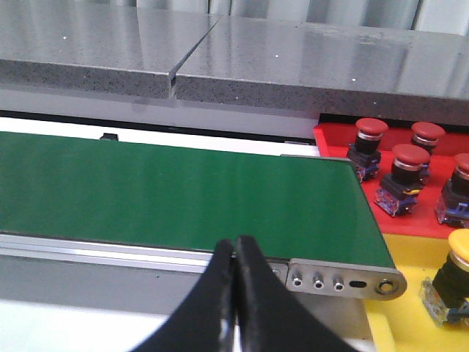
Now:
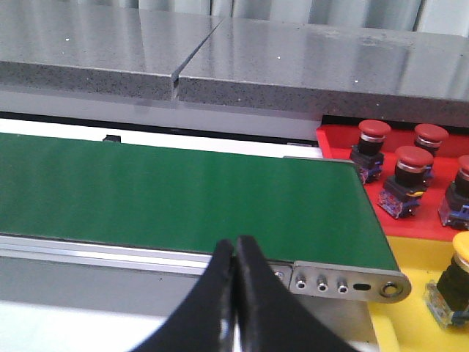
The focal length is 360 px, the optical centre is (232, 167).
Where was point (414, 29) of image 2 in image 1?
[412, 28]
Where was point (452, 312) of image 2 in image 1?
[448, 309]
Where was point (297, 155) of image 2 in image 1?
[295, 153]
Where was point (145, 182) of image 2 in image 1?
[142, 181]
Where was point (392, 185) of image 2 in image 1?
[389, 183]
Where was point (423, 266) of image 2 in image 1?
[419, 264]
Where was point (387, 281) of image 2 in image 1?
[383, 279]
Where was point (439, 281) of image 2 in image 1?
[435, 279]
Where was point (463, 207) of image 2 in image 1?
[459, 205]
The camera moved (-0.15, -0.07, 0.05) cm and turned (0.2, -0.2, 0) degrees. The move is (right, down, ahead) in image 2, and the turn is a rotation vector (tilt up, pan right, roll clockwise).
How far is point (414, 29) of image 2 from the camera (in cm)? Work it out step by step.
Match in image 1: (412, 28)
Lens distortion: small
With the camera's turn undone = (412, 28) rotated by (-0.2, 0.2, 0) degrees = (413, 29)
Parallax in x = 413 - 414 = -1 px, too small to triangulate
Depth ≈ 111.7 cm
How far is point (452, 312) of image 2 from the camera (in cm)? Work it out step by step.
Match in image 1: (448, 309)
Lens distortion: small
With the camera's turn undone = (448, 309) rotated by (-0.2, 0.2, 0) degrees = (450, 311)
Parallax in x = 450 - 452 = -2 px, too small to triangulate
Depth ≈ 27.9 cm
